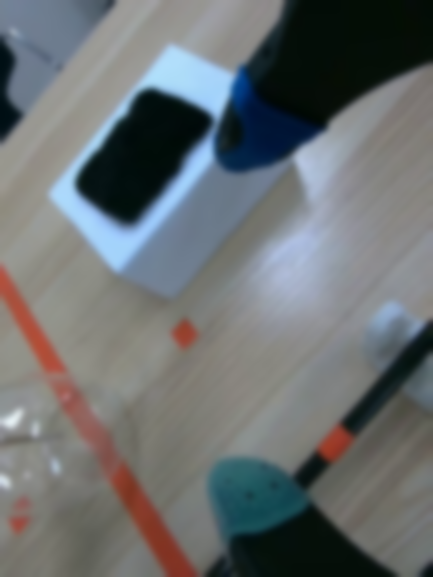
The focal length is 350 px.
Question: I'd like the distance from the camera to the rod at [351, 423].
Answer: 0.200 m

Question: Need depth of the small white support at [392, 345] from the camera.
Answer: 0.211 m

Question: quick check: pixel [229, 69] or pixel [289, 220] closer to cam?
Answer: pixel [289, 220]

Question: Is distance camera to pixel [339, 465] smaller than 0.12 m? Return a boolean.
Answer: false

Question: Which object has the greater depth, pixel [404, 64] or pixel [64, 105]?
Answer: pixel [64, 105]

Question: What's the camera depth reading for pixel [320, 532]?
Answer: 0.082 m

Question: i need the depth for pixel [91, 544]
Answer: 0.270 m

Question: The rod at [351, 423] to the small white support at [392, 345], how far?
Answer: 0.053 m

